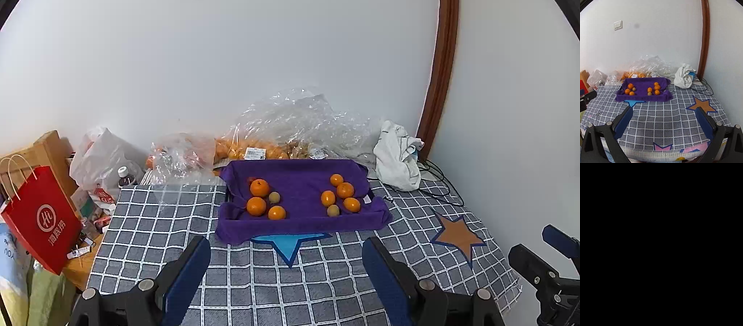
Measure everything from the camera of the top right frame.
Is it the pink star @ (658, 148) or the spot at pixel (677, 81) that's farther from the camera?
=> the spot at pixel (677, 81)
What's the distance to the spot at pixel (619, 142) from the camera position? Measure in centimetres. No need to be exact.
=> 23 cm
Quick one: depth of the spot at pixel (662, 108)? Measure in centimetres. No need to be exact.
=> 40 cm
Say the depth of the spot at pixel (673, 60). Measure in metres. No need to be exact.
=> 0.71 m
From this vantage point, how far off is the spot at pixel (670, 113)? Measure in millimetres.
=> 375 mm
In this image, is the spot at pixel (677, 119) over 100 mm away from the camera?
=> yes
